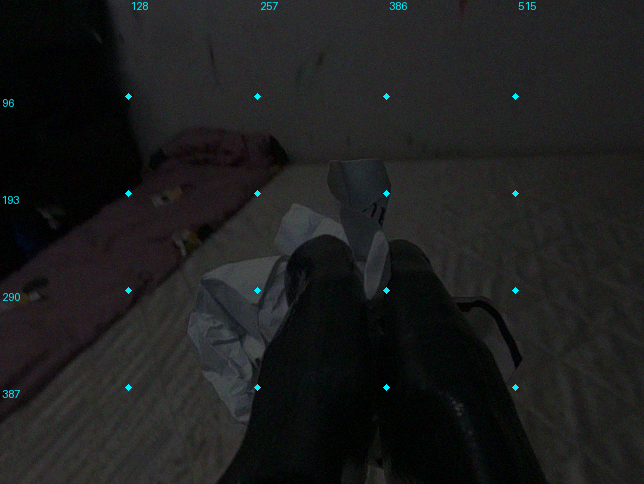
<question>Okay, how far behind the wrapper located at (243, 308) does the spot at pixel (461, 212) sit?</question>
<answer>The gap is 0.806 m.</answer>
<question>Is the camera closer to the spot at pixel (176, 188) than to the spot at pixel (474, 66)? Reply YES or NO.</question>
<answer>NO</answer>
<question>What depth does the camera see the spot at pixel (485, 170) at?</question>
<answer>Its depth is about 1.079 m.</answer>
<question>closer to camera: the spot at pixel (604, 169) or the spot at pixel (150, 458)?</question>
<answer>Going with the spot at pixel (150, 458).</answer>
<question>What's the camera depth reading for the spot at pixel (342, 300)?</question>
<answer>Maybe 0.067 m.</answer>
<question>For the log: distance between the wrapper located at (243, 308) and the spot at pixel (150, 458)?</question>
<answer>About 0.530 m.</answer>
